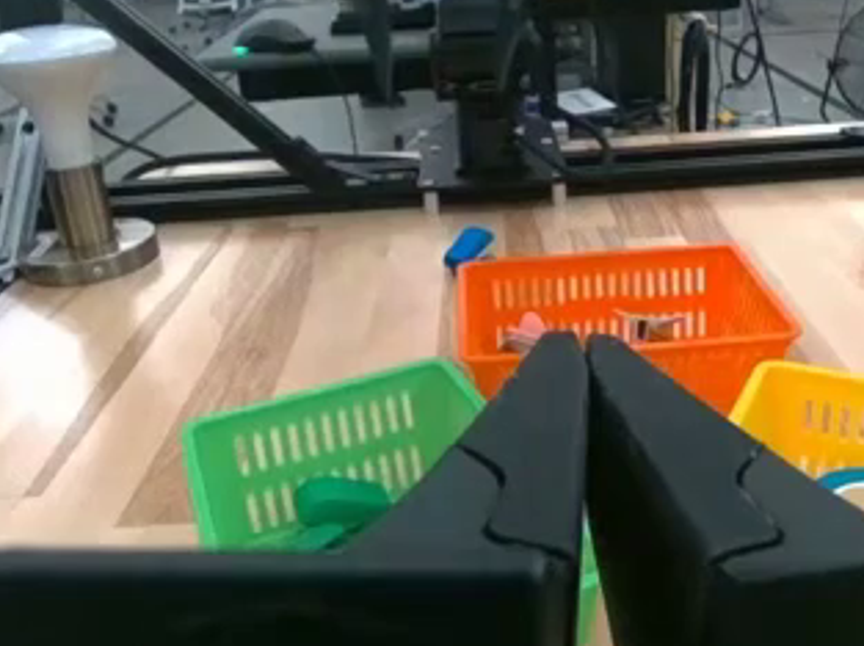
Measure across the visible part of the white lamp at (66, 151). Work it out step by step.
Real size ~ 18.0 cm
Edge pixels: (41, 30), (93, 281)
Size in pixels = sqrt((93 - 41)**2 + (281 - 30)**2) = 256 px
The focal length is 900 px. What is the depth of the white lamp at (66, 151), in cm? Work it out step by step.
Depth = focal length * real size / size in pixels = 900 * 18.0 / 256 = 63.3 cm
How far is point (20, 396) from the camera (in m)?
0.496
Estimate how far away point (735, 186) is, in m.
0.756
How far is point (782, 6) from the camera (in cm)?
417.5
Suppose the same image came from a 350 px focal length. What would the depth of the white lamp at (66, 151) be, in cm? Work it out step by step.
Depth = focal length * real size / size in pixels = 350 * 18.0 / 256 = 24.6 cm
